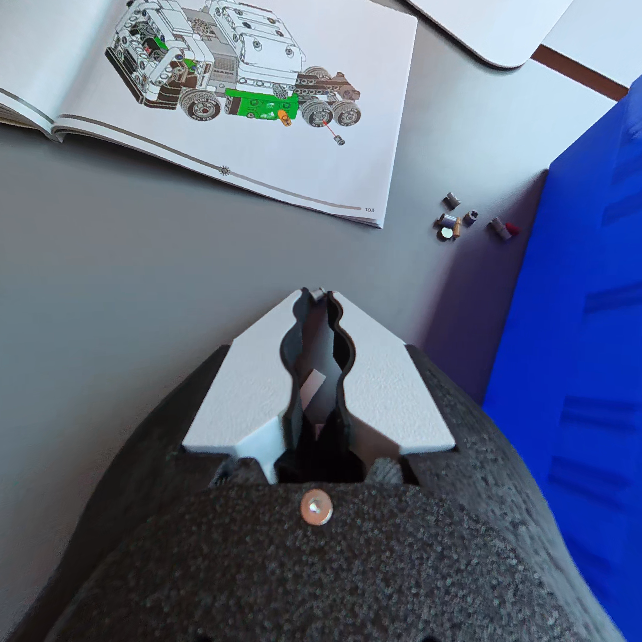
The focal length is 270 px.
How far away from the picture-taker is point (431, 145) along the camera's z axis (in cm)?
18.6

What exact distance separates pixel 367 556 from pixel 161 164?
19.9 cm

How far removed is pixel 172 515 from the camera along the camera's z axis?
4.9cm

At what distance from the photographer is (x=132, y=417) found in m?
0.131

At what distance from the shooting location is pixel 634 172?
0.120 m

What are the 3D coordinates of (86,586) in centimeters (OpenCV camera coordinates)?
(-3.6, 4.0, 4.1)

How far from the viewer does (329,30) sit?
7.31 inches

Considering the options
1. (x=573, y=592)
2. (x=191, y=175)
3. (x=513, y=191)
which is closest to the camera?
(x=573, y=592)

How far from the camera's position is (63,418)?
5.00 inches

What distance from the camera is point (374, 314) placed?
15.9 cm

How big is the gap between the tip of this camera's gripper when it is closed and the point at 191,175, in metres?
0.103

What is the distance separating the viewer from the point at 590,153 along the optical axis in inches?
6.15

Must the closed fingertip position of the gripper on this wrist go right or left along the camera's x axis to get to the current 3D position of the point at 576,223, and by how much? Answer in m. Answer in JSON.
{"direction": "right", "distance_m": 0.136}

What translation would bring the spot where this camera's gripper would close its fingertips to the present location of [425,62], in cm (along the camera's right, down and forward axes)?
(7.7, -17.5, 4.5)

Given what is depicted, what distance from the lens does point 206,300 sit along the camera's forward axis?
0.146m

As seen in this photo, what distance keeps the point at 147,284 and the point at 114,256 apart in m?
0.023

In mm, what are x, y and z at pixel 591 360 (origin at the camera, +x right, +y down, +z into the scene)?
(104, 15, 104)

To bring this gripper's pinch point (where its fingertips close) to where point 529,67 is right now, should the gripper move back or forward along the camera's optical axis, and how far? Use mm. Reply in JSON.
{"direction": "forward", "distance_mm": 59}

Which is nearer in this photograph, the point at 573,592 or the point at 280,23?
the point at 573,592

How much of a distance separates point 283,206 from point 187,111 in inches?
2.86

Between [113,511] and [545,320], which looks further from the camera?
[545,320]

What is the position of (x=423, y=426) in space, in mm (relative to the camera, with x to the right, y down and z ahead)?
(26, 27, 68)

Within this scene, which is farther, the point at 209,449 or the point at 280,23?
the point at 280,23

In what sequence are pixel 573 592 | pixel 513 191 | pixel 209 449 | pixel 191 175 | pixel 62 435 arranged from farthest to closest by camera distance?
pixel 513 191 → pixel 191 175 → pixel 62 435 → pixel 209 449 → pixel 573 592

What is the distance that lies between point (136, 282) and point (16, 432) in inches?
3.35

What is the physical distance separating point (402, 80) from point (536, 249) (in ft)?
0.487

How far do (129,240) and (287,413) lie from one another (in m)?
0.139
